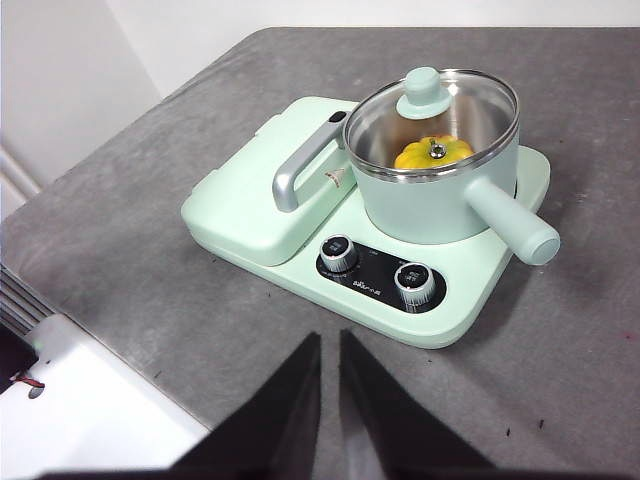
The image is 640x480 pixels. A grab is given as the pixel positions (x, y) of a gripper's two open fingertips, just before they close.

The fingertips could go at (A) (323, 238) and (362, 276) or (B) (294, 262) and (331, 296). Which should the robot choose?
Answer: A

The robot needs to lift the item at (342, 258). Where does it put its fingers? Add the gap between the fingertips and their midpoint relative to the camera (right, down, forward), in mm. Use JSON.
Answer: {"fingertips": [[328, 234], [363, 277]], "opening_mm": 74, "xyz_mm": [16, 16, 443]}

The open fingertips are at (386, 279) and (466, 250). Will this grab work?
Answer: No

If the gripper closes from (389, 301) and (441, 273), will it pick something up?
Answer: Yes

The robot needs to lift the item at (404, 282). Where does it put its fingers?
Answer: [[385, 292], [447, 280]]

